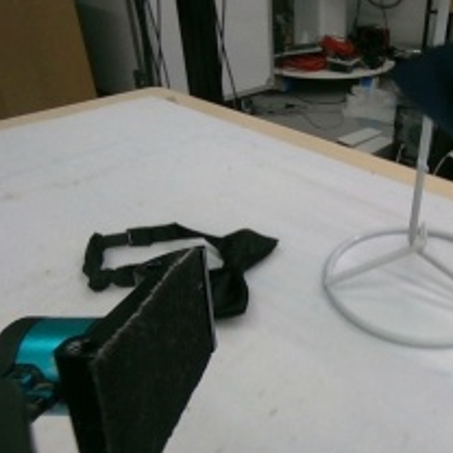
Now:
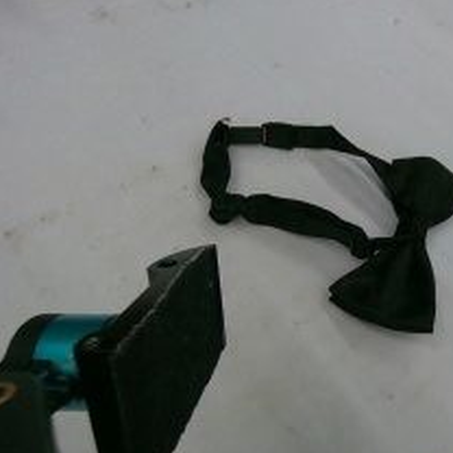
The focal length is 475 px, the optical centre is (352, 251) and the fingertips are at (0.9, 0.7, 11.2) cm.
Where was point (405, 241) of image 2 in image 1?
[225, 269]
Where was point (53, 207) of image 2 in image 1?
out of view
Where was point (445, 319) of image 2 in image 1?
[260, 313]
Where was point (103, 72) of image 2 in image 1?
[9, 227]
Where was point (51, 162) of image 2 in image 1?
out of view
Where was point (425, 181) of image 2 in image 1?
[244, 239]
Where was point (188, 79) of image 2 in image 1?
[74, 220]
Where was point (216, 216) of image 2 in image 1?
[94, 285]
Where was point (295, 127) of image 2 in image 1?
[150, 228]
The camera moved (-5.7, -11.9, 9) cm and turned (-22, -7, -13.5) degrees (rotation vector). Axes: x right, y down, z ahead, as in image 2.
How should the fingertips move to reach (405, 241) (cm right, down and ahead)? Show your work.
Match in image 1: (225, 269)
Lens distortion: small
With the camera's turn undone = (225, 269) rotated by (22, 7, 13.5) degrees = (300, 57)
Disparity in y = 57 − 241 = -184 px
Pixels from centre = 57 − 251 = -194 px
Depth = (focal length × move down − pixels from centre × move ahead) ÷ disparity = (475 × (-11.9) − (-194) × 9) ÷ (-184) = (-5652.5 − (-1746)) ÷ (-184) = -3906.5 ÷ (-184) = 21.2 cm
Right of the camera = (x − centre x) × depth ÷ focal length = (405 − 352) × 21.2 ÷ 475 = 2.4 cm
Down from the camera = (y − centre y) × depth ÷ focal length = (241 − 251) × 21.2 ÷ 475 = -0.4 cm
Offset = (right, down, depth) − fingertips = (2.4, -0.4, 21.2) − (0.9, 0.7, 11.2) = (1.5, -1.1, 10.0) cm
Is that point where the fingertips would close? no
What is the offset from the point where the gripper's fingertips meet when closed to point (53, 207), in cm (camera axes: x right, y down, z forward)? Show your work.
Match in image 1: out of view, so can't triangulate
Estimated depth ≈ 22.1 cm
Right of the camera = (x − centre x) × depth ÷ focal length = (53 − 352) × 22.1 ÷ 475 = -13.9 cm
Down from the camera = (y − centre y) × depth ÷ focal length = (207 − 251) × 22.1 ÷ 475 = -2.0 cm
Offset = (right, down, depth) − fingertips = (-13.9, -2.0, 22.1) − (0.9, 0.7, 11.2) = (-14.8, -2.7, 10.9) cm
Is that point where the fingertips would close? no
